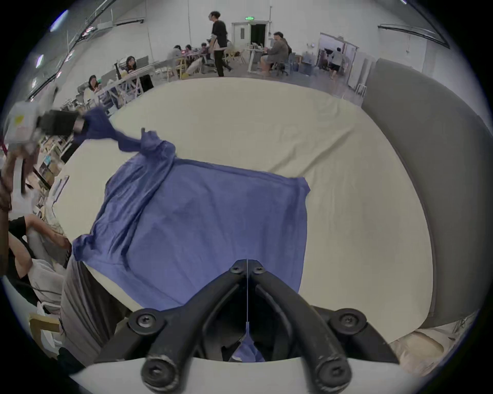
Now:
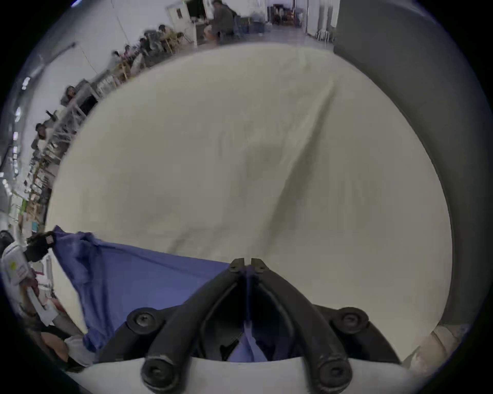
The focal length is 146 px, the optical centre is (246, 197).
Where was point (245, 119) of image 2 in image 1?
[294, 132]
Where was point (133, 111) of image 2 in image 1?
[211, 101]
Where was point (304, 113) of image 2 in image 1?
[327, 139]
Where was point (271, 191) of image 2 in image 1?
[305, 164]
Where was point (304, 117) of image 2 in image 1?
[326, 140]
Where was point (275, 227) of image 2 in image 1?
[305, 178]
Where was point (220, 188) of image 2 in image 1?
[279, 156]
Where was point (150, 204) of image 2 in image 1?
[232, 151]
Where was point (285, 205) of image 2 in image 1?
[311, 171]
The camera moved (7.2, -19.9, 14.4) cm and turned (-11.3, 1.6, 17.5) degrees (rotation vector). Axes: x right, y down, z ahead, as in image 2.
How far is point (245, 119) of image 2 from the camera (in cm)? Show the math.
Same point in image 1: (294, 132)
Lens distortion: too large to triangulate
Estimated depth ≈ 27.0 cm
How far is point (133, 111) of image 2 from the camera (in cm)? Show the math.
Same point in image 1: (211, 101)
Lens distortion: too large to triangulate
Estimated depth ≈ 37.0 cm
